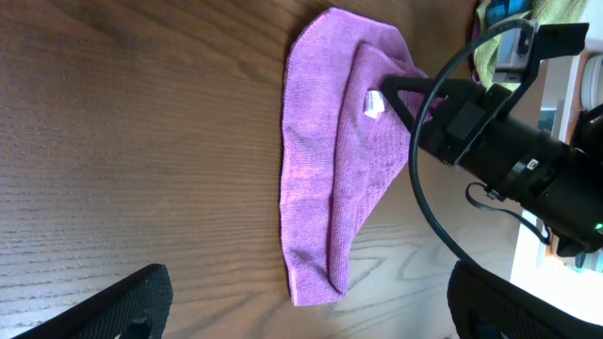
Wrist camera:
fingertips → the cloth @ (346, 147) (cm) = 21.7
